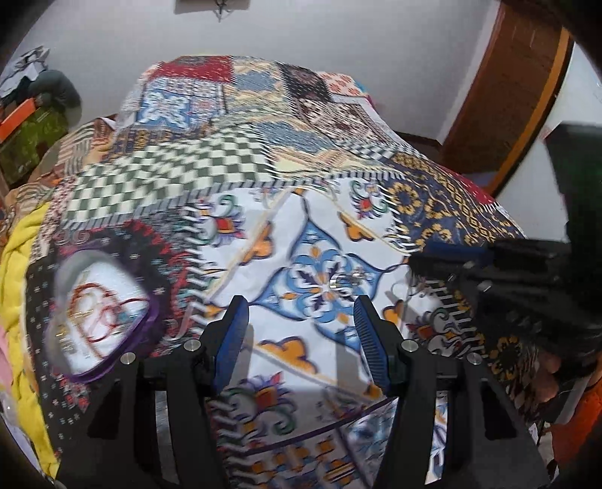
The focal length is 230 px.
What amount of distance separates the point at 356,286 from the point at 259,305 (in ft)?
0.274

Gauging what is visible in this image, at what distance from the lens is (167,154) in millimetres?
224

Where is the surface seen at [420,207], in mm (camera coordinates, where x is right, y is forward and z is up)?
(136, 239, 41)

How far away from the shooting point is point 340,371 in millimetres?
139

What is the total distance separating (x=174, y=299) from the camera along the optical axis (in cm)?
14.7

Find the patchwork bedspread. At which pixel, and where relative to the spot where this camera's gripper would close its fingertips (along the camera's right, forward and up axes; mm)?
(263, 169), offset (-37, 90, 107)

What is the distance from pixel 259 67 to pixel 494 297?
75.1cm

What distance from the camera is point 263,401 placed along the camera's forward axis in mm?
119

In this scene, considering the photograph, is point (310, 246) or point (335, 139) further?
point (335, 139)

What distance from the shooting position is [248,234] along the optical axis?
7.36 inches

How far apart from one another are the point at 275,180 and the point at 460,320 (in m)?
0.211

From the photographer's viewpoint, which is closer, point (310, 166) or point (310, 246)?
point (310, 246)

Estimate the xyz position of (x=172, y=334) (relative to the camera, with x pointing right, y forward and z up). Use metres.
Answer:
(-0.090, 0.133, -0.064)

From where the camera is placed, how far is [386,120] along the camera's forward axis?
1.638 metres

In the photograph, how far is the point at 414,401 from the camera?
48mm

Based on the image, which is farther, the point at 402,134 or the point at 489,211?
the point at 402,134

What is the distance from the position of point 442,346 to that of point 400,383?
0.129 metres

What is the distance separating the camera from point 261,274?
176 millimetres

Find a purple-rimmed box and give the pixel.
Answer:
[103, 313]
